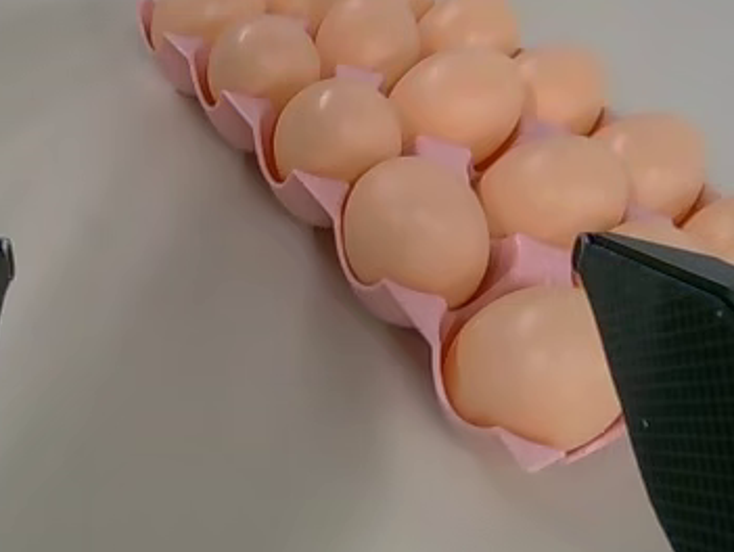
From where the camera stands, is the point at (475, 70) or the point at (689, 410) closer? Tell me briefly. The closer one is the point at (689, 410).
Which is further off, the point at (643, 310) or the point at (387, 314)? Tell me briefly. The point at (387, 314), I'd say.
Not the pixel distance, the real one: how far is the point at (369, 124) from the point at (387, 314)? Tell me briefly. approx 0.060 m
